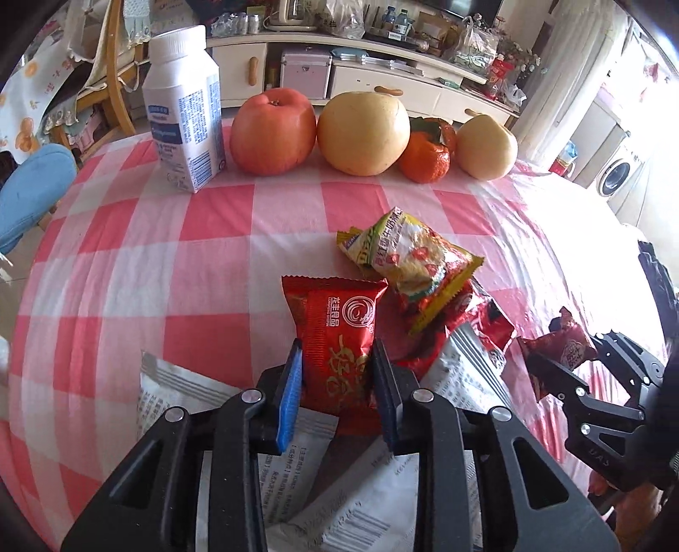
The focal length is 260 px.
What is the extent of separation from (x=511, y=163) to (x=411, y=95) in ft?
3.701

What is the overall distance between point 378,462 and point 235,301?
11.7cm

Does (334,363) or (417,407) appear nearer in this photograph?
(417,407)

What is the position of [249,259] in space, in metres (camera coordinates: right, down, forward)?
(-0.060, -0.014, 0.163)

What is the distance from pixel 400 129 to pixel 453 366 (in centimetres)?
17.8

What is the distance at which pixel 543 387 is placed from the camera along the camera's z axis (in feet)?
0.418

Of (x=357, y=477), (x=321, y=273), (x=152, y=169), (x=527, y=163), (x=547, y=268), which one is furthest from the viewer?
(x=527, y=163)

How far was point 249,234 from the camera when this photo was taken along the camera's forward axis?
17.3 centimetres

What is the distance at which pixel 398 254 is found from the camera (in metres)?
0.140

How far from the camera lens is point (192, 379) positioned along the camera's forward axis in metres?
0.109

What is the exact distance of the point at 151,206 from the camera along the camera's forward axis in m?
0.171

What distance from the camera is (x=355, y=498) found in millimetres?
79

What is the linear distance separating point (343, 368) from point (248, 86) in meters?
1.270

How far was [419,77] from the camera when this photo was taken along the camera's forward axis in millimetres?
959

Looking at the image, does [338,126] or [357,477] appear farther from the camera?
[338,126]

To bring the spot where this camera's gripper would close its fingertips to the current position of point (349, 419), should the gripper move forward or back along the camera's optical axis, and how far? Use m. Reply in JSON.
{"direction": "back", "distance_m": 0.021}

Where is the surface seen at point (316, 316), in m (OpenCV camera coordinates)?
(-0.011, 0.016, 0.117)

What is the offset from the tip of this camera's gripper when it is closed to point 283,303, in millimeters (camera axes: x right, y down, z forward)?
(-34, -21, 23)

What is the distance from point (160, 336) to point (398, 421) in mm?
138

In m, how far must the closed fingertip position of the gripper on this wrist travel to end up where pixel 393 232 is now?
0.070

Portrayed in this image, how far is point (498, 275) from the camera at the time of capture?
19.7cm

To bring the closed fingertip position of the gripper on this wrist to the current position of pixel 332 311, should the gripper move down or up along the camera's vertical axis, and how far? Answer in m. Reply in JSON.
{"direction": "up", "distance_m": 0.021}

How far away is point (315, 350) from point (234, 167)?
7.20 inches

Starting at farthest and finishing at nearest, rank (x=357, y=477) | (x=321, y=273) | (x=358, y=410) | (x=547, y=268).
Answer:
(x=547, y=268) → (x=321, y=273) → (x=358, y=410) → (x=357, y=477)

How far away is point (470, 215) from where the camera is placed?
0.752 feet

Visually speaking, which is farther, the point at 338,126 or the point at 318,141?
the point at 318,141

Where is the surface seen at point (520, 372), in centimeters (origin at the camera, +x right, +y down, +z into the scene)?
(13.6, 7.0, 15.5)
